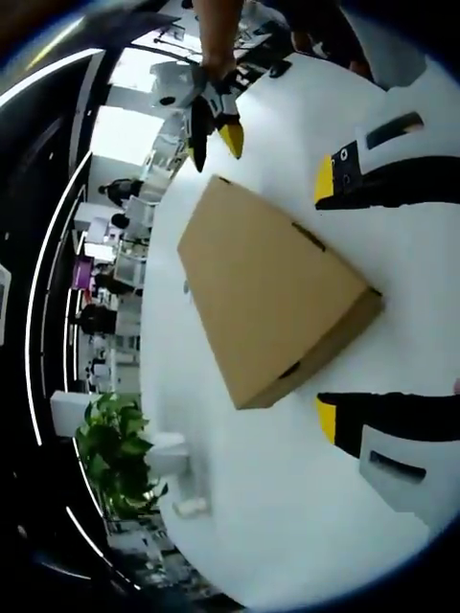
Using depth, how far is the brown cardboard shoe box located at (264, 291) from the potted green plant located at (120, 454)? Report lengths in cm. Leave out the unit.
47.0

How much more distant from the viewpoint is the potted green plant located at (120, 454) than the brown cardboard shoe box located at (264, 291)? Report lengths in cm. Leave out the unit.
14.0

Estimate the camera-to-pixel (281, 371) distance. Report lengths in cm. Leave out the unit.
14.0

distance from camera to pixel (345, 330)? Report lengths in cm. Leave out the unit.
12.9

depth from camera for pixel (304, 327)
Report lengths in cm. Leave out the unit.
13.0

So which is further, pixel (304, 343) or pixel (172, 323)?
pixel (172, 323)

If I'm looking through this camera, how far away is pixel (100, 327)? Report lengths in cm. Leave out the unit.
231.5

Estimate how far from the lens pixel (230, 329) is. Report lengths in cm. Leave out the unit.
19.5

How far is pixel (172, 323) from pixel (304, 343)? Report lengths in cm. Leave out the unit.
50.7

